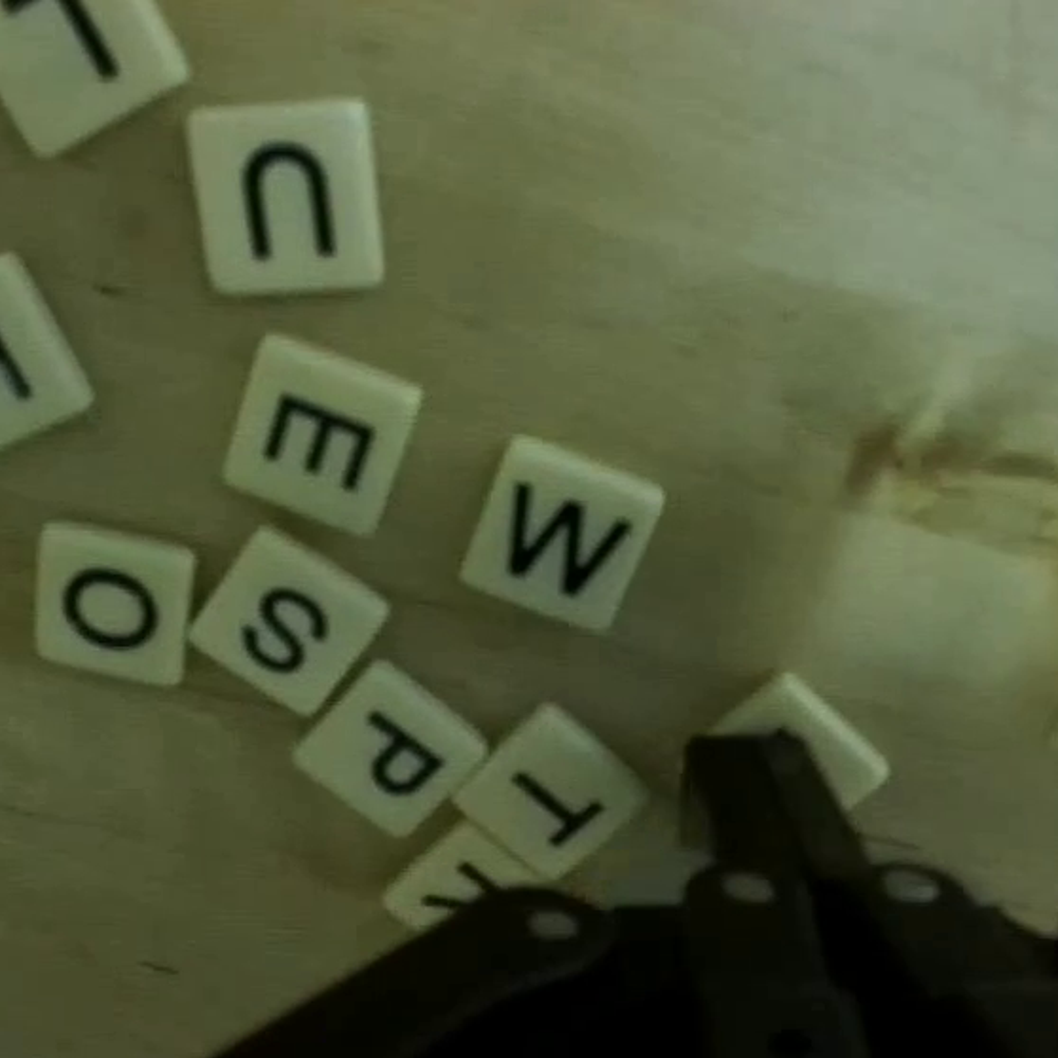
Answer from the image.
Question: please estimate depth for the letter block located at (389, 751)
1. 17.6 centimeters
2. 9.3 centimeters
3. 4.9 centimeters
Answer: 1

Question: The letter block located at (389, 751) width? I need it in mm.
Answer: 19 millimeters.

